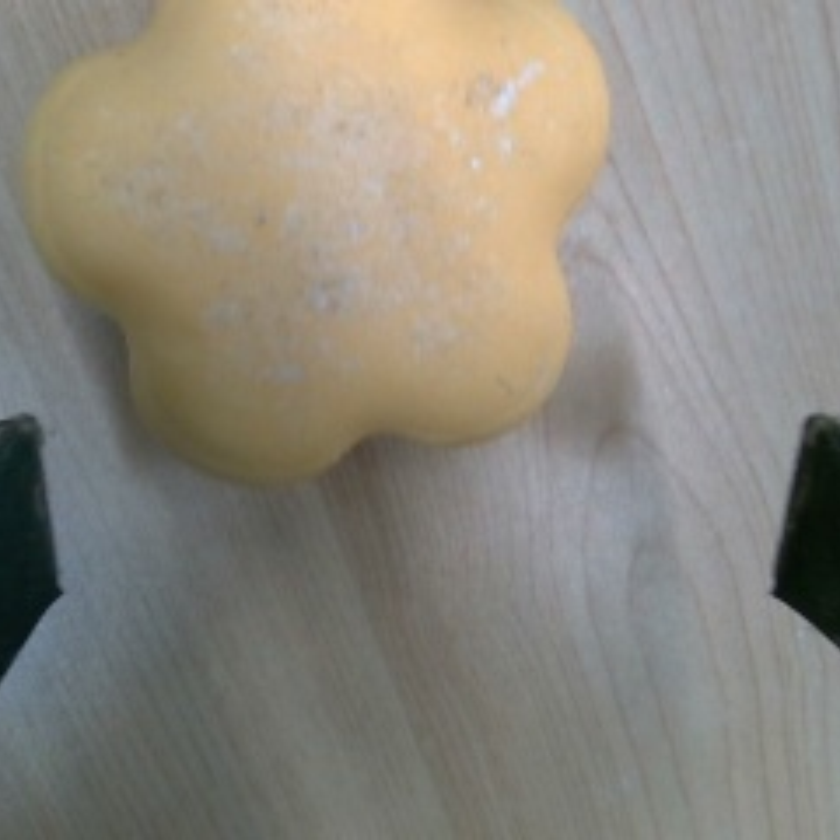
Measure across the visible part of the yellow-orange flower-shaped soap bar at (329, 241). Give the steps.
True span ≈ 5.8 cm
Endpoints: (36, 241), (561, 241)
Apparent span = 561 - 36 = 525 px
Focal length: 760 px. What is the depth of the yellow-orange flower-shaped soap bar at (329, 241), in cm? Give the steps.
Depth = focal length × true span / apparent span = 760 × 5.8 / 525 = 8.4 cm
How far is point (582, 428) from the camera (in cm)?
12.3
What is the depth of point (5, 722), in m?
0.123
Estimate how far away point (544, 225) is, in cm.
8.4
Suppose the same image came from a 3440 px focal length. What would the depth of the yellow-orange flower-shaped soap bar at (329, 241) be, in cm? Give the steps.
Depth = focal length × true span / apparent span = 3440 × 5.8 / 525 = 38.0 cm
